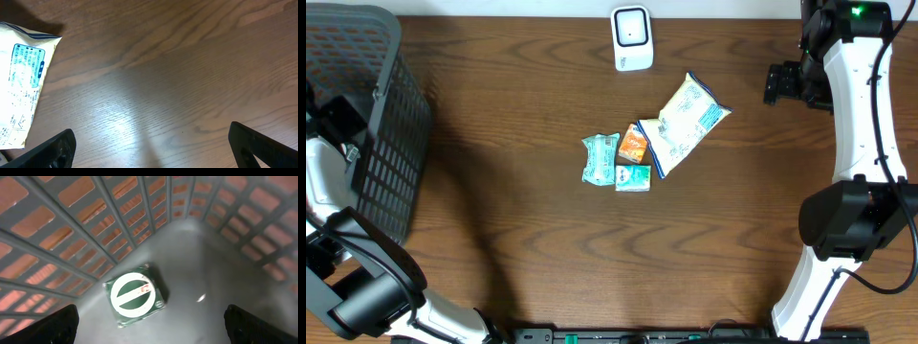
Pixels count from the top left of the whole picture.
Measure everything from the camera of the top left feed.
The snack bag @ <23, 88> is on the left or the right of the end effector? Left
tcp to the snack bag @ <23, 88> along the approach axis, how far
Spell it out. One hundred eighteen millimetres
